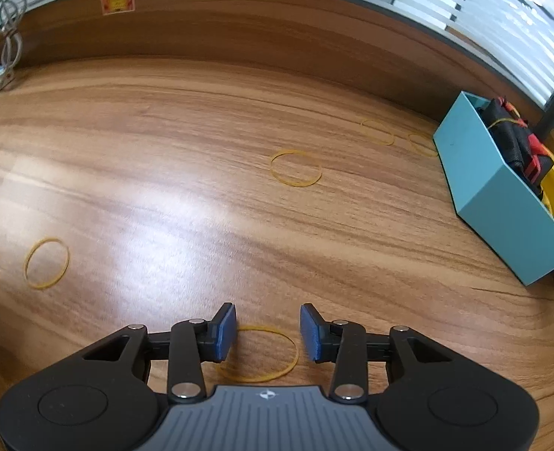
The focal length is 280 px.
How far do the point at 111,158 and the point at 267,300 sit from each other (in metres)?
0.190

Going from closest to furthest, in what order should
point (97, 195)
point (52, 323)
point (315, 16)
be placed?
1. point (52, 323)
2. point (97, 195)
3. point (315, 16)

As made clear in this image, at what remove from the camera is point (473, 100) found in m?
0.267

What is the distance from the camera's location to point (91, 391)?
45 mm

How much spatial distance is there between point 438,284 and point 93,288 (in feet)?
0.916

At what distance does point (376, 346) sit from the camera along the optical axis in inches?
3.42

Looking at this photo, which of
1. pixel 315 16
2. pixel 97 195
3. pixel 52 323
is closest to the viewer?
pixel 52 323

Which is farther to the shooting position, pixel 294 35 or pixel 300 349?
pixel 294 35

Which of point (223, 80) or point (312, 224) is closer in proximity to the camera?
point (312, 224)

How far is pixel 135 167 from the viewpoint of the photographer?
22.0 cm

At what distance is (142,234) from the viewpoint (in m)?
0.190

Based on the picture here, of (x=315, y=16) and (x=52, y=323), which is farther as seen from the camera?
(x=315, y=16)

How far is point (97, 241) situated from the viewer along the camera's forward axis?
0.587 ft

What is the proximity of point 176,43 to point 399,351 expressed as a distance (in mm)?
438

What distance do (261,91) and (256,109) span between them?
41mm

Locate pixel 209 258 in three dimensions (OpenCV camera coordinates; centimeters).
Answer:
(-4.7, 2.3, 19.1)

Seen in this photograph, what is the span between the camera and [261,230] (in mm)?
210

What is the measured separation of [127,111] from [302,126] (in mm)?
195

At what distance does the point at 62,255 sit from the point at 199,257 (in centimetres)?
11.4

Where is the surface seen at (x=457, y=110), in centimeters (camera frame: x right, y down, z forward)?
(22.5, -14.7, 27.3)

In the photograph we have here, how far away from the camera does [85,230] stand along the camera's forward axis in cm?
18.1

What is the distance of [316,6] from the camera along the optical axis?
0.265 meters

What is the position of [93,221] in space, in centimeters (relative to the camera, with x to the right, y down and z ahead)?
(-14.6, -0.6, 18.7)
